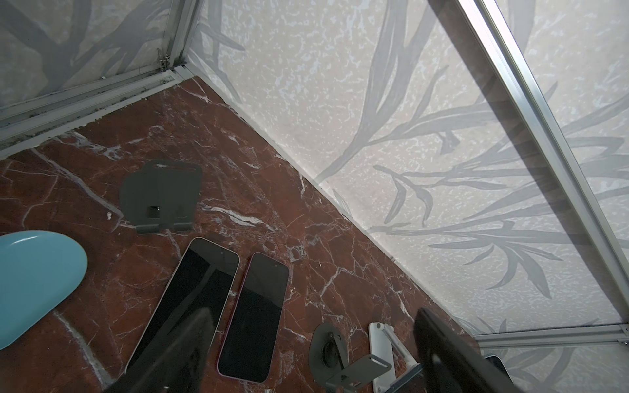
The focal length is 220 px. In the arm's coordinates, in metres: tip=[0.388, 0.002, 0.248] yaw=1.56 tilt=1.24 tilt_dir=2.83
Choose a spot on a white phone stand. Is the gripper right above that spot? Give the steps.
White phone stand: at (380, 343)
Going straight down, the gripper lands at: (166, 358)
Offset right in the picture ≈ 0.365 m
Offset up in the picture ≈ 0.035 m
Picture right, in the arm's axes = (cos(yaw), sin(yaw)) = (cos(1.56), sin(1.56)) = (0.011, 1.000)
Picture up, in the arm's axes = (-sin(yaw), cos(yaw)) = (-1.000, 0.011)
Move = offset right × picture right + offset up × picture up = 0.365 × (0.011, 1.000) + 0.035 × (-1.000, 0.011) = (-0.031, 0.365) m
New position = tip + move = (0.388, 0.002) + (-0.031, 0.365) = (0.357, 0.367) m
Length of the move = √((-0.031)² + 0.365²) = 0.366 m
Lined up (within 0.02 m)? 0.366 ≥ 0.02, so no
